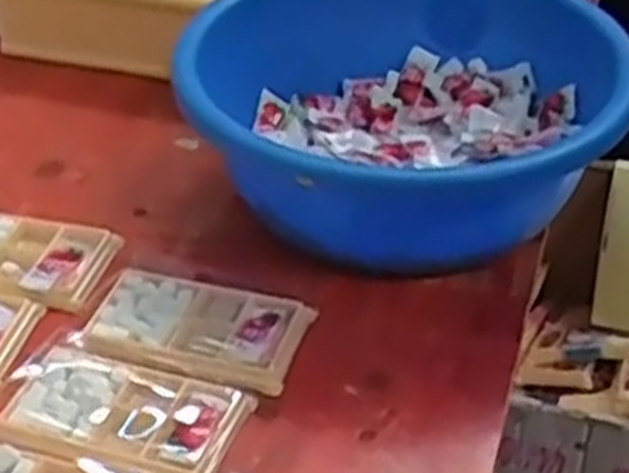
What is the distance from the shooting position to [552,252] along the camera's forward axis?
1149 mm

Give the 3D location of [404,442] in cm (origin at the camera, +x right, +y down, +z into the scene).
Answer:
(5.3, 12.0, 63.5)

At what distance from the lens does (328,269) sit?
0.75 metres

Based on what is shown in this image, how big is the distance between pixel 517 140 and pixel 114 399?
366mm

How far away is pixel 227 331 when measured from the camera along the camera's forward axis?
2.258 feet

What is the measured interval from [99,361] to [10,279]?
4.50 inches

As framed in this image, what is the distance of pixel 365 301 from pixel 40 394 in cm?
22.1

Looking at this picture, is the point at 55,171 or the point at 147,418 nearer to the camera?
the point at 147,418

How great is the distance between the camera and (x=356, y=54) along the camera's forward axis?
90.3cm

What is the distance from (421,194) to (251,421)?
0.17 metres

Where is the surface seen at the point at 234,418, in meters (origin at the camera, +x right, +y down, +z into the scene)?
(-0.047, 0.106, 0.638)

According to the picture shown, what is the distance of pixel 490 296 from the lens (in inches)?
29.44

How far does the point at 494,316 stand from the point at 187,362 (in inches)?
8.22

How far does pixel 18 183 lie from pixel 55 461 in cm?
29.4

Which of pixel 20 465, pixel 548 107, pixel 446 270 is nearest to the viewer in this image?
pixel 20 465

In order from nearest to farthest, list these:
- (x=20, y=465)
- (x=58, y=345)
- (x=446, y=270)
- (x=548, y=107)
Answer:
(x=20, y=465) → (x=58, y=345) → (x=446, y=270) → (x=548, y=107)

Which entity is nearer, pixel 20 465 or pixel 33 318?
pixel 20 465

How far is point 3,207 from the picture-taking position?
0.82 m

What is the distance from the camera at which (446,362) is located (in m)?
0.69

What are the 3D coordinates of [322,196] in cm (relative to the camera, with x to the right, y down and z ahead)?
(0.5, -2.5, 67.5)

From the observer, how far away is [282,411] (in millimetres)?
658

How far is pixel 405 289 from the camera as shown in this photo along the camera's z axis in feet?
2.46

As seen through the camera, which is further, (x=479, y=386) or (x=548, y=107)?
(x=548, y=107)
